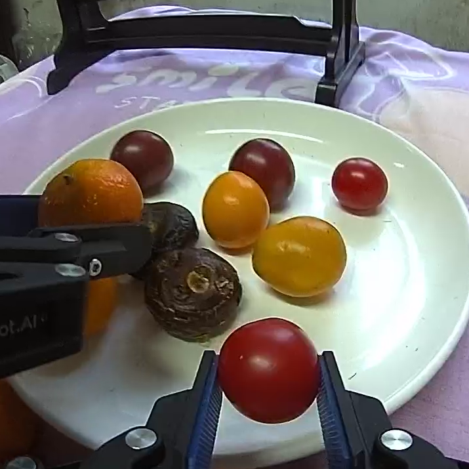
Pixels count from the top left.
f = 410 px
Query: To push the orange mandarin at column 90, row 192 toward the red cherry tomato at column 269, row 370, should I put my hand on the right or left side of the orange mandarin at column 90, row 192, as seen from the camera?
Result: left
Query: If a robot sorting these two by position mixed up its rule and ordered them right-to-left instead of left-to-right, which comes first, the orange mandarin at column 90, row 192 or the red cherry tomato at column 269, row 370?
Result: the red cherry tomato
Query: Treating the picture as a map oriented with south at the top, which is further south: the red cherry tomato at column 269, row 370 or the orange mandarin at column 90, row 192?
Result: the orange mandarin
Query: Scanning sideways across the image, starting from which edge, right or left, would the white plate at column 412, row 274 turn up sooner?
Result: right
